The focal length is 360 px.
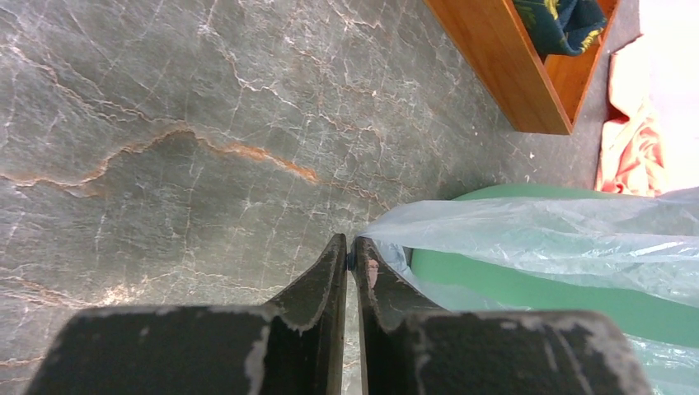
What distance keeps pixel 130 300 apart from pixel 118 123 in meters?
0.072

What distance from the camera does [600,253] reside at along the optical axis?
16.4cm

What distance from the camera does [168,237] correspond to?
152 mm

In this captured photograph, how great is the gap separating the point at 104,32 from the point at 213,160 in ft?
0.195

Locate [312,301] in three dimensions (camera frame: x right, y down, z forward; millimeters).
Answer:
(-10, 24, 82)

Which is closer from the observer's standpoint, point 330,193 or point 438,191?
point 330,193

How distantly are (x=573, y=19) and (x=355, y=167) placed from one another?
0.181 metres

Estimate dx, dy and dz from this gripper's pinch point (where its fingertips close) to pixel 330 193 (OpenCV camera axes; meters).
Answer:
(-0.012, -0.021, 0.056)

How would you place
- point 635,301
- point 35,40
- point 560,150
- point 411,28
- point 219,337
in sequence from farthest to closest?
point 560,150, point 411,28, point 635,301, point 35,40, point 219,337

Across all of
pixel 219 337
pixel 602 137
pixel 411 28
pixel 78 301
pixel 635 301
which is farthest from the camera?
pixel 602 137

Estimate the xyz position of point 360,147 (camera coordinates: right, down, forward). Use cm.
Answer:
(0.3, -3.1, 21.4)

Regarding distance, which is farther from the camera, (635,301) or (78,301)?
(635,301)

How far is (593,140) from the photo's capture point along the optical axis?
497 mm

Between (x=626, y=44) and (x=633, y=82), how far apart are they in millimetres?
68

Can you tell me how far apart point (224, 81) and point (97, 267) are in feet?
0.297

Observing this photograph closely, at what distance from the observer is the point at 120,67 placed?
129 millimetres

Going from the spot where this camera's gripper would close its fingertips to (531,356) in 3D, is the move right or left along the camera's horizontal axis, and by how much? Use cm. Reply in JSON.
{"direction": "right", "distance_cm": 1.7}

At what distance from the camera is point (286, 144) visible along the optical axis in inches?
7.11

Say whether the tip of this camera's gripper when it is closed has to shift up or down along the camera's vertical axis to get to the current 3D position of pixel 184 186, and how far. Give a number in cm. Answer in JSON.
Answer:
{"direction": "up", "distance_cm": 2.4}

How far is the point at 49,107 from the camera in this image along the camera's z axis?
11.9 cm

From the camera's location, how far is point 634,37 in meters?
0.532

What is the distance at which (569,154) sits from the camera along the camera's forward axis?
0.447 meters

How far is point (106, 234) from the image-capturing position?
0.137 metres

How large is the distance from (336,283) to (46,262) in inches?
4.33

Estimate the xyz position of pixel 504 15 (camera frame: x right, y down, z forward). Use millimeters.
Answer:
(88, -108, 208)

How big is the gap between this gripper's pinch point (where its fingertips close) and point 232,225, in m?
0.061

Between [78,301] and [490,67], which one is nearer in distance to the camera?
[78,301]
